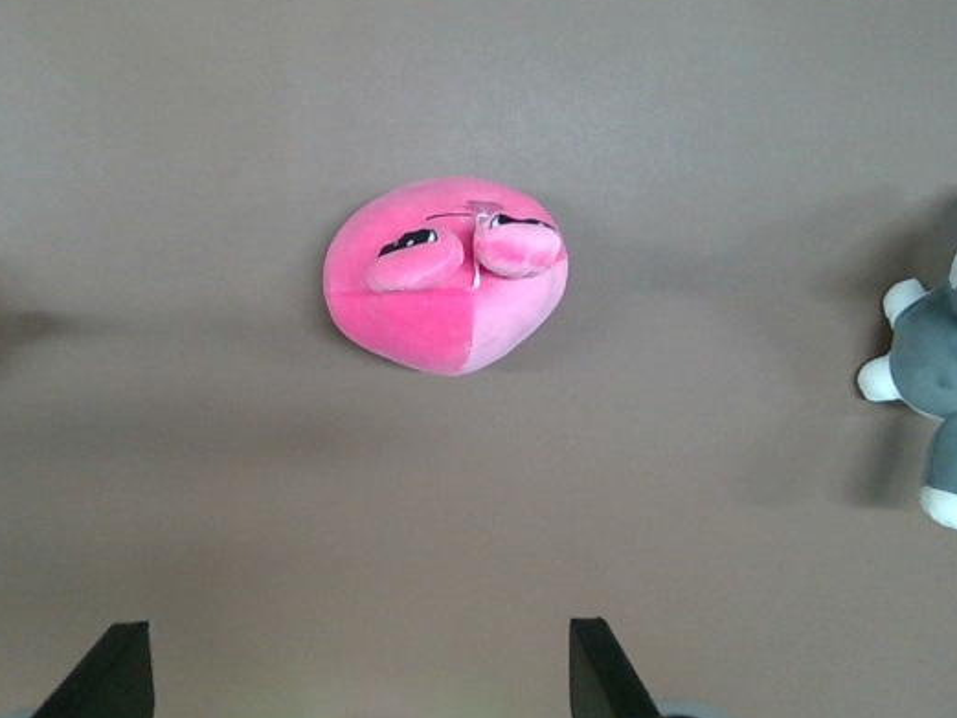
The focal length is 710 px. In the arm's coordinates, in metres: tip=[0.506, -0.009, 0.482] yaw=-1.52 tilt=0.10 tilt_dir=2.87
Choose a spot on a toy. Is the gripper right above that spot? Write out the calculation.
Toy: at (447, 269)
Where the gripper would land: (404, 348)
Error right in the picture ≈ 0.030 m
Error up in the picture ≈ 0.062 m
Picture right, in the arm's axes = (cos(yaw), sin(yaw)) = (cos(-1.52), sin(-1.52)) = (0.051, -0.999)
Picture up, in the arm's axes = (-sin(yaw), cos(yaw)) = (0.999, 0.051)
Move = error right * picture right + error up * picture up = 0.030 * (0.051, -0.999) + 0.062 * (0.999, 0.051) = (0.063, -0.027) m
Target = tip + move = (0.506, -0.009) + (0.063, -0.027) = (0.569, -0.036) m
Distance to move = sqrt(0.063^2 + (-0.027)^2) = 0.069 m
Lined up (within 0.02 m)? 0.069 >= 0.02, so no
